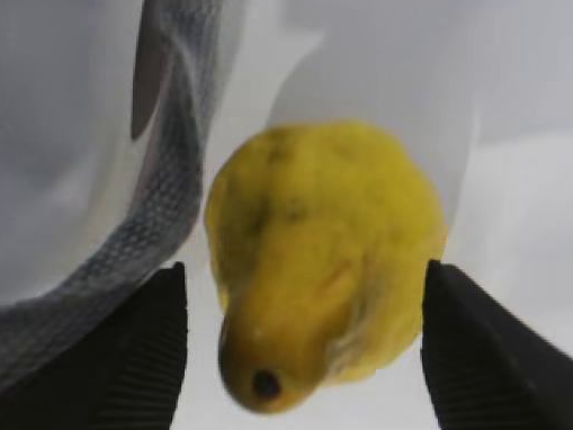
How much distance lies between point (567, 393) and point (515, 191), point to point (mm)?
121 mm.
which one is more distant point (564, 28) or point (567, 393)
Point (564, 28).
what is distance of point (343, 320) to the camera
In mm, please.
121 mm.
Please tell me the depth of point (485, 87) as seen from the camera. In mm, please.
183 mm.
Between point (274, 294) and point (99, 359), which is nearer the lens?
Point (99, 359).
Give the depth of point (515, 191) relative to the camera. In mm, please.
183 mm.
